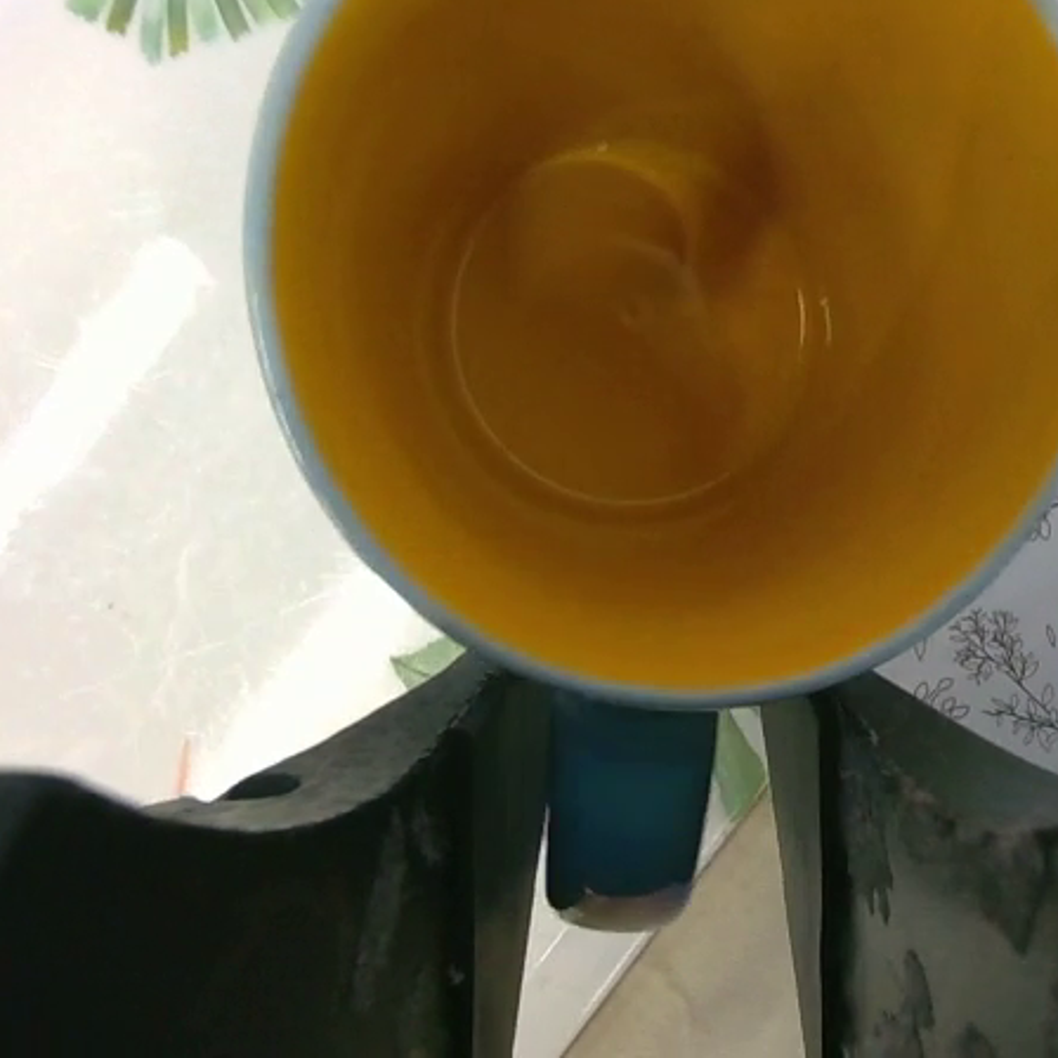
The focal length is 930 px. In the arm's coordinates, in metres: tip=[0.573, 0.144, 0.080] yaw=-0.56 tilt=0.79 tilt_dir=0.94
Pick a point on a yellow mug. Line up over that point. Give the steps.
Yellow mug: at (678, 249)
Where the gripper would land: (652, 621)
Gap right in the image ≈ 0.005 m
Gap up in the image ≈ 0.058 m
Image right, in the arm's axes = (cos(yaw), sin(yaw)) = (cos(-0.56), sin(-0.56)) = (0.847, -0.531)
Image up, in the arm's axes = (-sin(yaw), cos(yaw)) = (0.531, 0.847)
Move = gap right · image right + gap up · image up = 0.005 · (0.847, -0.531) + 0.058 · (0.531, 0.847) = (0.035, 0.046) m
New position = tip + move = (0.573, 0.144) + (0.035, 0.046) = (0.608, 0.190) m
Distance to move = √(0.035² + 0.046²) = 0.058 m
Lined up before the move (within 0.02 m)? 0.058 ≥ 0.02, so no
